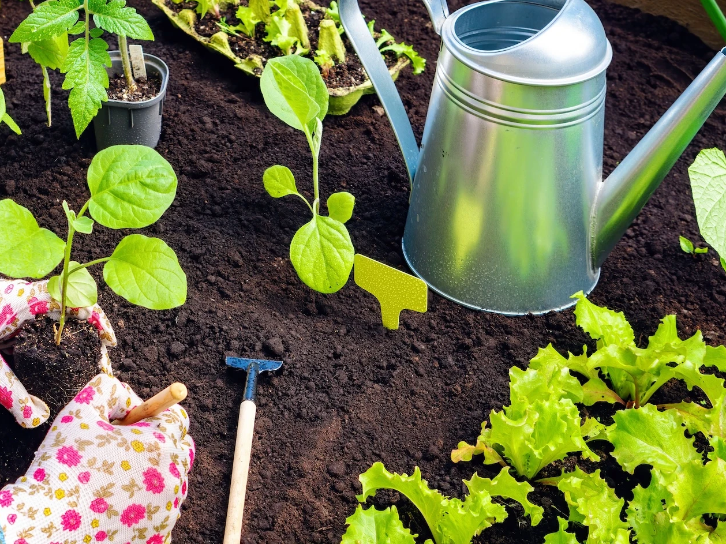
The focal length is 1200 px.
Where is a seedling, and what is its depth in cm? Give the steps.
Location: (308, 116)
Opposite edges: (286, 56), (330, 291)
Size in the image = sqrt((330 - 286)^2 + (291 - 56)^2) = 239 px
True size ≈ 17.3 cm
Distance = focal length * true size / size in the image = 1200 * 17.3 / 239 = 86.9 cm
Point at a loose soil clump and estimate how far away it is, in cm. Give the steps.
Location: (55, 360)
Opposite edges: (12, 370), (100, 347)
Size in the image = sqrt((100 - 12)^2 + (370 - 347)^2) = 91 px
True size ≈ 6.4 cm
Distance = focal length * true size / size in the image = 1200 * 6.4 / 91 = 84.4 cm
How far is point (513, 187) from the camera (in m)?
0.866
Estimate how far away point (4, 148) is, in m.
1.088
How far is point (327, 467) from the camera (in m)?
0.853
